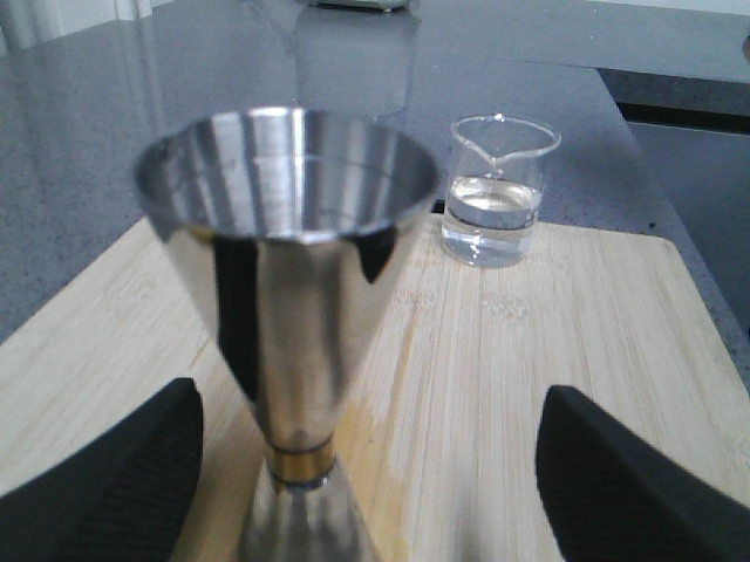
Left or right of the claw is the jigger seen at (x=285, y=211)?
Easy: left.

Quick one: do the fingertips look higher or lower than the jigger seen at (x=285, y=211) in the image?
In the image, the fingertips appear lower than the jigger seen at (x=285, y=211).

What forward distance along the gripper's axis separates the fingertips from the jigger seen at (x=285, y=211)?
6 mm more.

